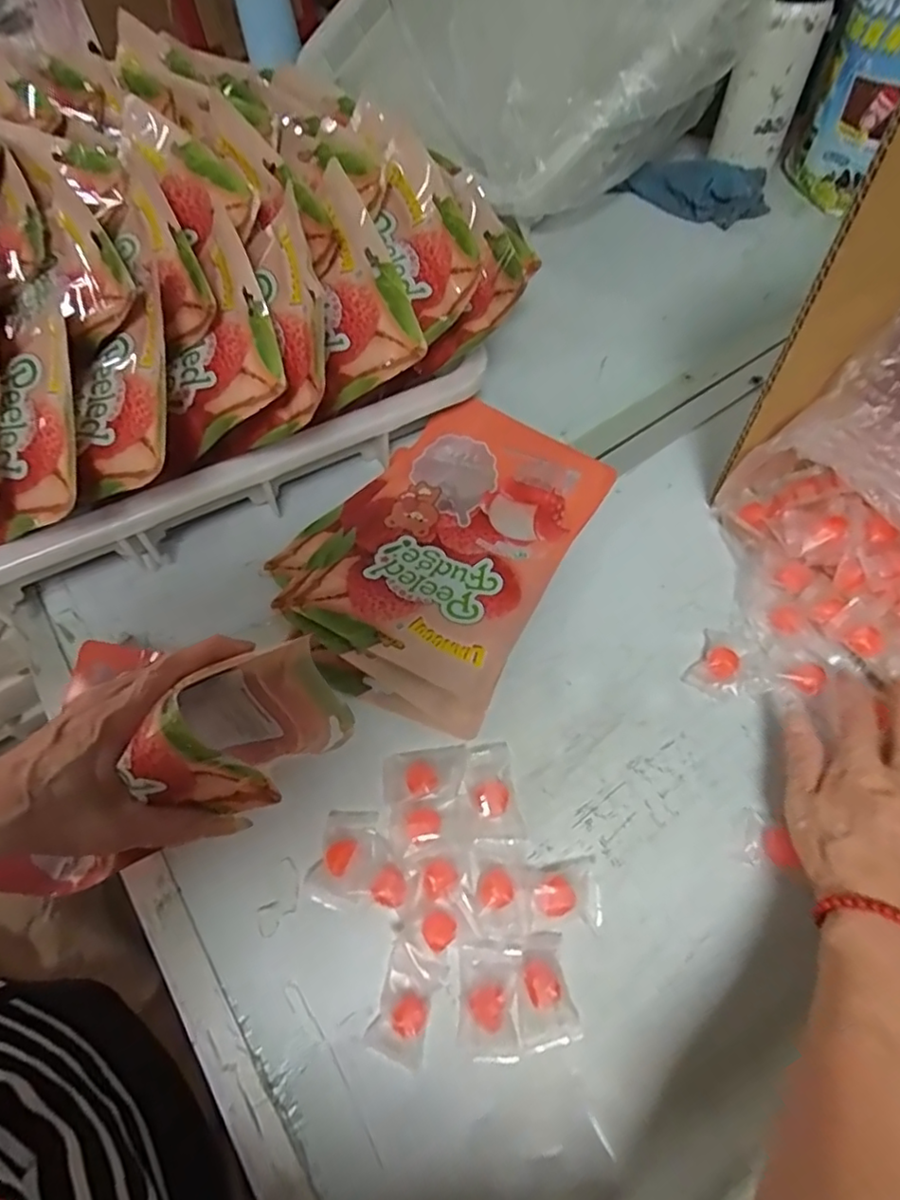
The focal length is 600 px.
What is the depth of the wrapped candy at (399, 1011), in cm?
32.7
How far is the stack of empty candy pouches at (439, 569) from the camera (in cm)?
46.4
